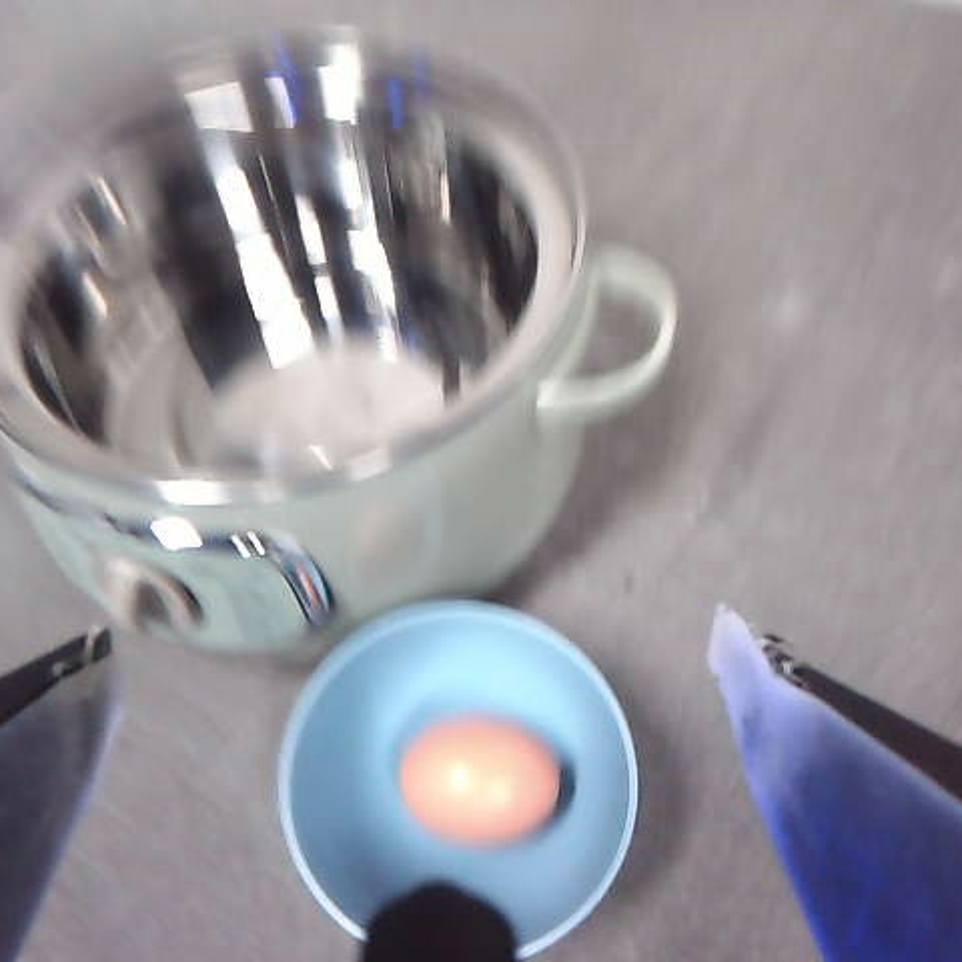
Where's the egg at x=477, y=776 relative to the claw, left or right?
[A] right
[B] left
[A]
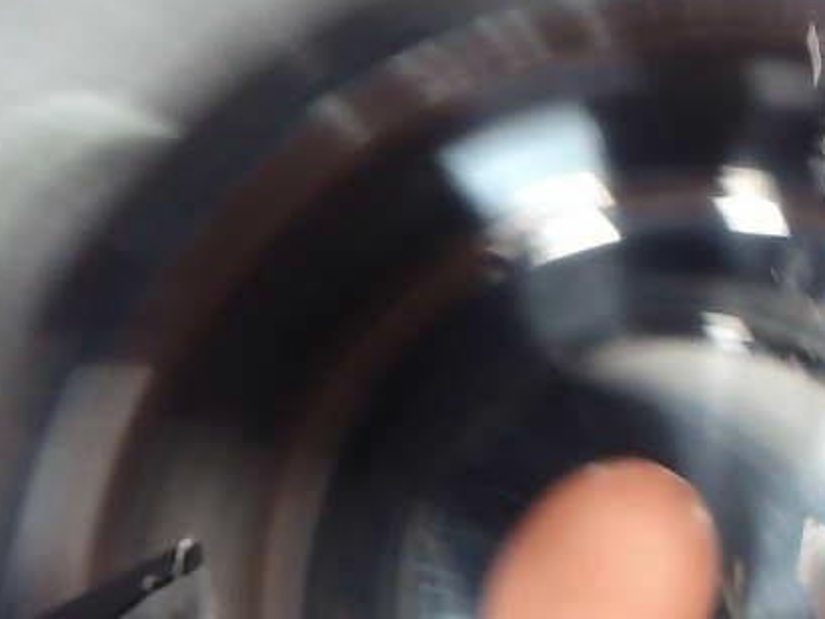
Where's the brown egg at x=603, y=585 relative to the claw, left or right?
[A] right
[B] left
[A]
